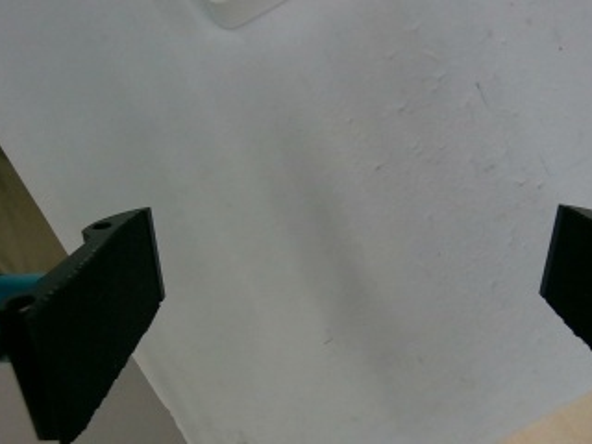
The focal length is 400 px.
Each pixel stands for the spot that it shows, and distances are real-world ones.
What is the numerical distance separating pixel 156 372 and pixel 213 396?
0.034 m

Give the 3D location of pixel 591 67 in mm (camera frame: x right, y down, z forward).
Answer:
(159, -83, 209)

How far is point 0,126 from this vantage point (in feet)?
0.708

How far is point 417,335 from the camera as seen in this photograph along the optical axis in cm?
22.1

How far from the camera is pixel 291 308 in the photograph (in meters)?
0.221

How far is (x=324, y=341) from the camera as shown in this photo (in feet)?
0.728

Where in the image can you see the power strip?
(237, 8)

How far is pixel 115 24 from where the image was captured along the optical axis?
211mm

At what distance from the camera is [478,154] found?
214 millimetres

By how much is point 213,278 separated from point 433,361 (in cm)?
13.1

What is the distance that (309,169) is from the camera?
215mm

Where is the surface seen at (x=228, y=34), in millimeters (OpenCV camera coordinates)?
(-35, -98, 211)

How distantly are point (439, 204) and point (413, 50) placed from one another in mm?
83

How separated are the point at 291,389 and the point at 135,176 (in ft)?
0.472

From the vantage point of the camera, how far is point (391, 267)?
21.8 centimetres
